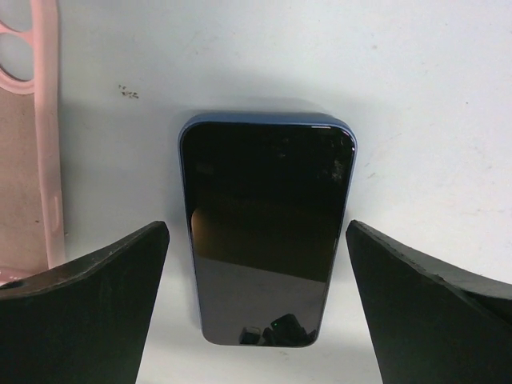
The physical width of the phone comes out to 7.2 cm.
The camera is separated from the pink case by 14.8 cm.
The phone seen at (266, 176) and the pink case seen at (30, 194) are 11.1 cm apart.
